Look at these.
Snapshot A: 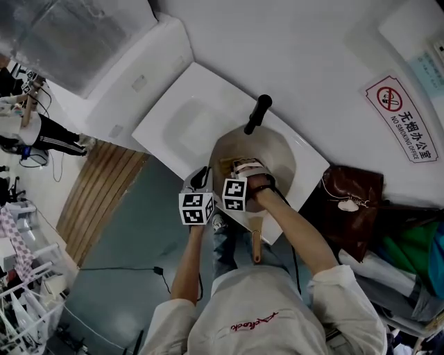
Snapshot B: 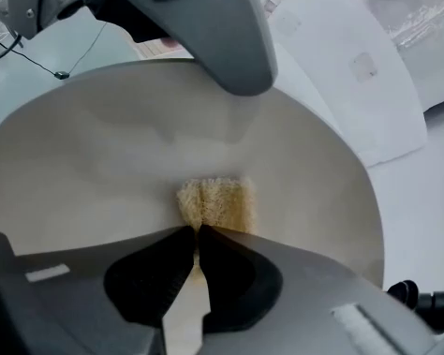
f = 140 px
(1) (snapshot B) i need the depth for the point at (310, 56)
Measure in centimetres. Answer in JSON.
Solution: {"answer_cm": 25.6}
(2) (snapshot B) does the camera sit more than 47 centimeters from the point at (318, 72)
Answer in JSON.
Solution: {"answer": false}
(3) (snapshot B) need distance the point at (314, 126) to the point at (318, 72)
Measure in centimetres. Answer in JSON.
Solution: {"answer_cm": 35.5}
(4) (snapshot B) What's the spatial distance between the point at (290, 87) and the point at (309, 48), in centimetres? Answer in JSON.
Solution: {"answer_cm": 18.2}
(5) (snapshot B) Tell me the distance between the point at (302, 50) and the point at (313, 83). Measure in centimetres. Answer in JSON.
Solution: {"answer_cm": 9.1}
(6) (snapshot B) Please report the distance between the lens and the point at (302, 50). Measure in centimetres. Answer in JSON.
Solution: {"answer_cm": 25.7}
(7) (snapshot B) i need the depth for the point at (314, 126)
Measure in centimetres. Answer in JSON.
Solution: {"answer_cm": 7.9}
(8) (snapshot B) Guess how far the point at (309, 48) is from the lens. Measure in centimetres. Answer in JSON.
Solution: {"answer_cm": 24.2}
